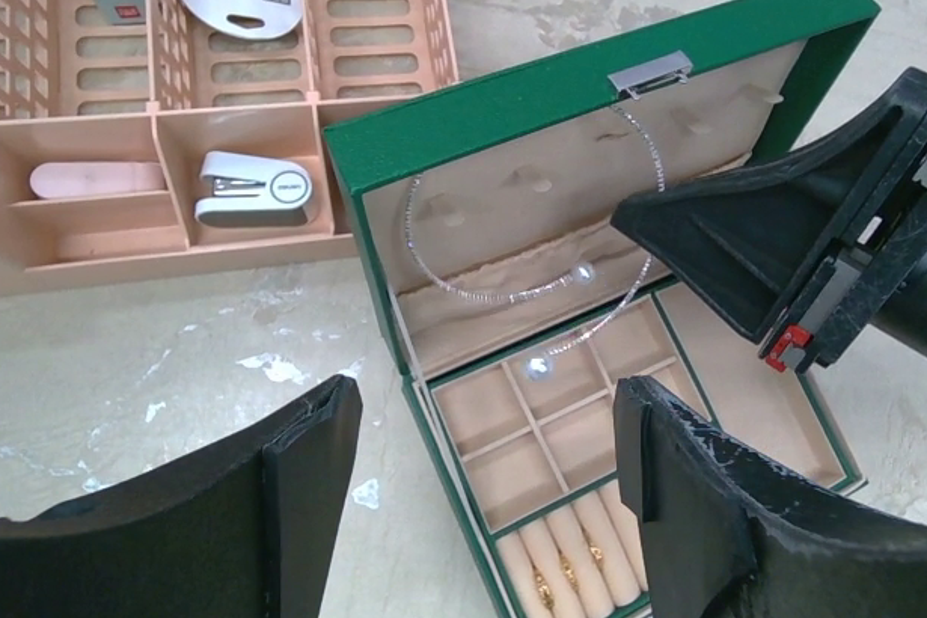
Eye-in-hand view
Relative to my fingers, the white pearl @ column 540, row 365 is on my right.
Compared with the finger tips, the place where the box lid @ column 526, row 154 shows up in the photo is higher.
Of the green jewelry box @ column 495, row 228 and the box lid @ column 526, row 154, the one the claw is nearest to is the box lid.
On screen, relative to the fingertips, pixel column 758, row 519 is lower.
